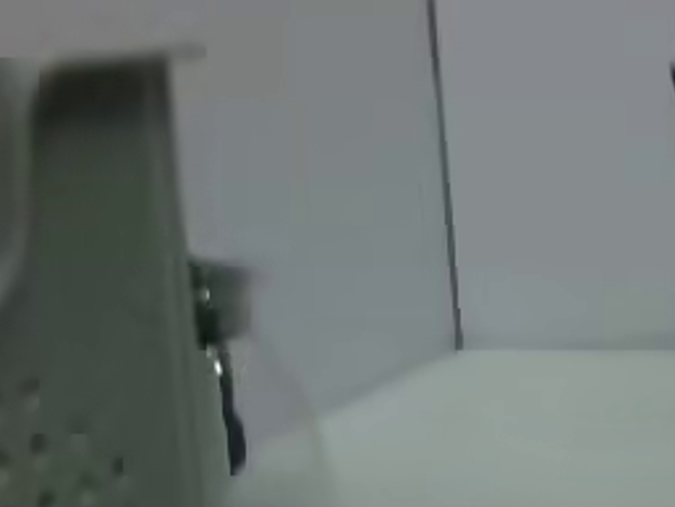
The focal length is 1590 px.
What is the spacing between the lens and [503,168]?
89.8 cm

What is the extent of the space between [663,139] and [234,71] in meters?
0.247

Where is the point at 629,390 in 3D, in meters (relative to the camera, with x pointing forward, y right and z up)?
(0.791, 0.147, -0.069)

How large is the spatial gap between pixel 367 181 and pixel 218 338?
32.7cm

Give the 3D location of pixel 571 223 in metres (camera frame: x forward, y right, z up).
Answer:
(0.885, 0.130, 0.017)

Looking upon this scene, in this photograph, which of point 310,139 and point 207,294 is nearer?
point 207,294

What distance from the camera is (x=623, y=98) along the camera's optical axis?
859mm

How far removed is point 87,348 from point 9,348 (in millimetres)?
20

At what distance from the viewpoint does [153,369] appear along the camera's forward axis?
0.976 ft

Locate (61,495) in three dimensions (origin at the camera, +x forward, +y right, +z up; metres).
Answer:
(0.274, -0.047, -0.042)

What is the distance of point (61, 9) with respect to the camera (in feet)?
2.139

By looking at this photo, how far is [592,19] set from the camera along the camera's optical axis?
33.79 inches

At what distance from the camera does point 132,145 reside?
29.0cm

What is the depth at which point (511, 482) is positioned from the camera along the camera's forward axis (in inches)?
25.91

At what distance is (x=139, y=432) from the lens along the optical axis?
294 millimetres

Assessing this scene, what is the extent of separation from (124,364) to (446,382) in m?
0.573

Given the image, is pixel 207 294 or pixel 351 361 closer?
pixel 207 294

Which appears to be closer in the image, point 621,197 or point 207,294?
point 207,294

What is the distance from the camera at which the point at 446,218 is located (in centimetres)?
91.3

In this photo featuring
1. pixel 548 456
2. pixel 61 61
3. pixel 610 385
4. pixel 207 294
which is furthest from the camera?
pixel 610 385

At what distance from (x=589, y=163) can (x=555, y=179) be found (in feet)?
0.072

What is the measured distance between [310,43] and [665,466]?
0.922 feet

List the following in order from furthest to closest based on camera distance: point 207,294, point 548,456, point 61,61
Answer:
point 548,456 → point 207,294 → point 61,61
